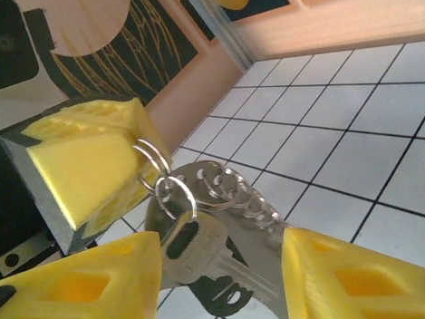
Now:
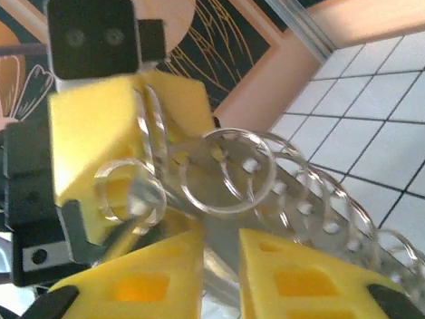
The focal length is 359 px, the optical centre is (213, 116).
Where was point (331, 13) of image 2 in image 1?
[254, 28]
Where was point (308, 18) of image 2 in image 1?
[234, 31]
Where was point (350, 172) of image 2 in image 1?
[266, 168]
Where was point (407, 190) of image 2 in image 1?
[312, 182]
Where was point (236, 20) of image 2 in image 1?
[168, 25]
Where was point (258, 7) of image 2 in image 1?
[189, 15]
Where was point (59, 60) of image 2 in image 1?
moved
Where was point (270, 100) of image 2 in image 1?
[195, 103]
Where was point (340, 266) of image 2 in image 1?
on the gripper
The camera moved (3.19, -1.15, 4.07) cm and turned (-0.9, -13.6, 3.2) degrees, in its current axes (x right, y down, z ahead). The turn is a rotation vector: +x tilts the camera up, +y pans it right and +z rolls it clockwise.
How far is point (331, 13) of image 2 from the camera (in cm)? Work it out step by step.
In image 1: (254, 28)
Lens distortion: small
Without the rotation = (254, 28) rotated by (0.9, 13.6, -3.2) degrees = (339, 12)
Parallax in x = 339 − 331 = 8 px, too small to triangulate
Depth ≈ 78.6 cm
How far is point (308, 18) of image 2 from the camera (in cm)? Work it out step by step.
In image 1: (234, 31)
Lens distortion: small
Without the rotation = (234, 31) rotated by (0.9, 13.6, -3.2) degrees = (317, 18)
Parallax in x = 317 − 308 = 9 px, too small to triangulate
Depth ≈ 84.7 cm
